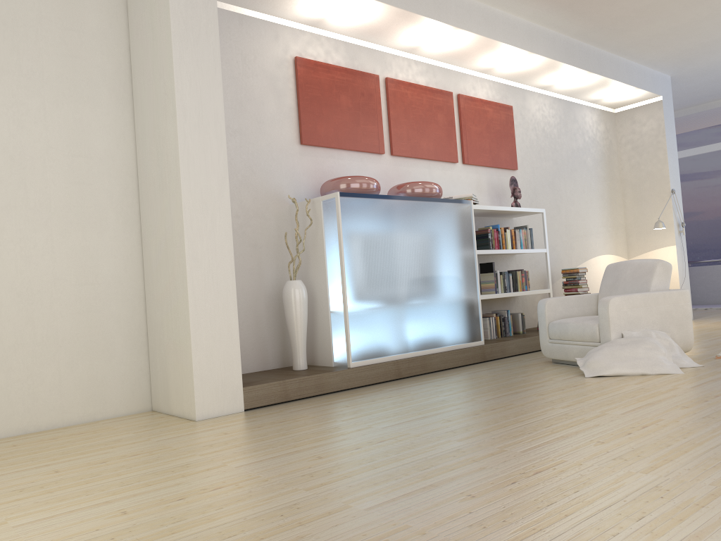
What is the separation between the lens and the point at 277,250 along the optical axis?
5.36 m

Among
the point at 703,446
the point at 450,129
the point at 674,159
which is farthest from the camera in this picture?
the point at 674,159

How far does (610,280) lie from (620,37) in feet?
11.7

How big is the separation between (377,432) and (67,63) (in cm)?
331

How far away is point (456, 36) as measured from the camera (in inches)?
247

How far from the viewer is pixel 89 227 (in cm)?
437

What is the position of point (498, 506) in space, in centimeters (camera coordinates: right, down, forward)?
(46, 79, 208)

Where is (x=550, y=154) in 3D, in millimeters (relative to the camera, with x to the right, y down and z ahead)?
(2511, -1527, 8233)

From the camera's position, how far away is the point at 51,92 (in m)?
4.28

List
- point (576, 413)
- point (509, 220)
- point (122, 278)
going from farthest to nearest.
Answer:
1. point (509, 220)
2. point (122, 278)
3. point (576, 413)

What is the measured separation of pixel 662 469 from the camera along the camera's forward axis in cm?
234

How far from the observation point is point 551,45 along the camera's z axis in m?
7.12

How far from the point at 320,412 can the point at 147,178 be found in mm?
2075

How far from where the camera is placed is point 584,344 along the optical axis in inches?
201

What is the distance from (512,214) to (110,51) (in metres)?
4.54

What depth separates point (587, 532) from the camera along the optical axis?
182 centimetres

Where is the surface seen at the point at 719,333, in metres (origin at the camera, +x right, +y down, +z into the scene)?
(4.00, 0.70, 6.95)

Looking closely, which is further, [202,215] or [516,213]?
[516,213]

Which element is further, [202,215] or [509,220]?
[509,220]

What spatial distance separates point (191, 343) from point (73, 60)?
7.17 ft

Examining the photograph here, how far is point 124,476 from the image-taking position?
9.22 feet

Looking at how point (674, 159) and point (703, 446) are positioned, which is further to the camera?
point (674, 159)

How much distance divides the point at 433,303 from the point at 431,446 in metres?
2.70
